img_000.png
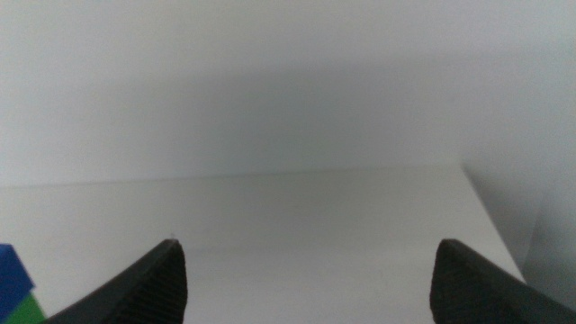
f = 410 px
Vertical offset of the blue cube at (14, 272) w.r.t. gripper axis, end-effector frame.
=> 5.2 inches down
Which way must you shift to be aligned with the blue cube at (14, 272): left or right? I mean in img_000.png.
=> Left
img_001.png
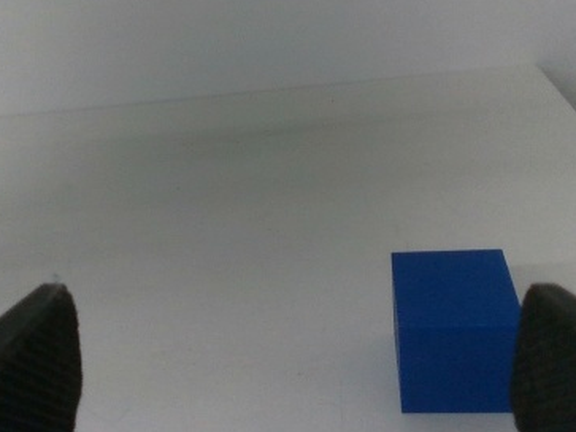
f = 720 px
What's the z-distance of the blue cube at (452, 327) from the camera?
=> 11.3 inches
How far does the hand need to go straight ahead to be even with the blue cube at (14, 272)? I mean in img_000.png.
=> 7.1 inches
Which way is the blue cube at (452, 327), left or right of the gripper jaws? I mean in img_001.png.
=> Right
